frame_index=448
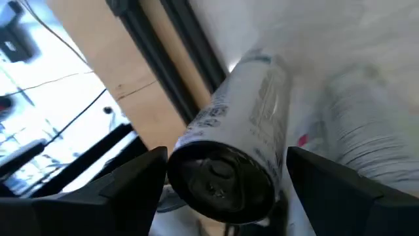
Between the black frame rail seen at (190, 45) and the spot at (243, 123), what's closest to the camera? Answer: the spot at (243, 123)
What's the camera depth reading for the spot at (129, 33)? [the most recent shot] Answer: roughly 0.252 meters
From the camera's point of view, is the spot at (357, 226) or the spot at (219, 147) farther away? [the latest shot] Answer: the spot at (219, 147)
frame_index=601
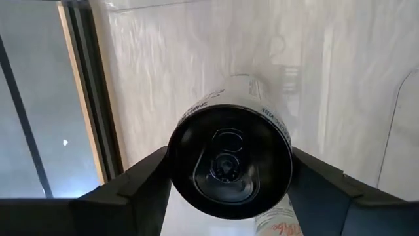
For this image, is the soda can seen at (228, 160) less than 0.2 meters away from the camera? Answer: yes
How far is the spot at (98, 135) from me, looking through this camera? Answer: roughly 0.281 meters
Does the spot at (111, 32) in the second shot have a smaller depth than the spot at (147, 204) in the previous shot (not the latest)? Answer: no
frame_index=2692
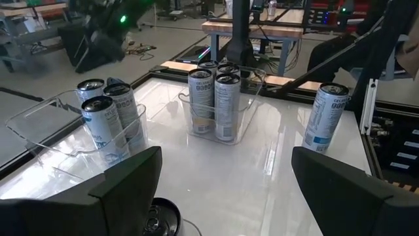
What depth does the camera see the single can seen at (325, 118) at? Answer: roughly 0.439 meters
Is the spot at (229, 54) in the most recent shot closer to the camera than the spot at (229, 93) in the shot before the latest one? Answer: no
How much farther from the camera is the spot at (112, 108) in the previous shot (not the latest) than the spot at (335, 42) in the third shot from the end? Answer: 0.081 meters
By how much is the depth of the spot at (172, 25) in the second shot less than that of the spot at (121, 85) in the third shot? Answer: 0.216 meters
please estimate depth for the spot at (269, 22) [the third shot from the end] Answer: roughly 0.203 meters
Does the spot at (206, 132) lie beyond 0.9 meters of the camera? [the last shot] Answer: no
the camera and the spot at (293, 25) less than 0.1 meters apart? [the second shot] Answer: no
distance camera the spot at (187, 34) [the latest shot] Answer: roughly 4.838 meters
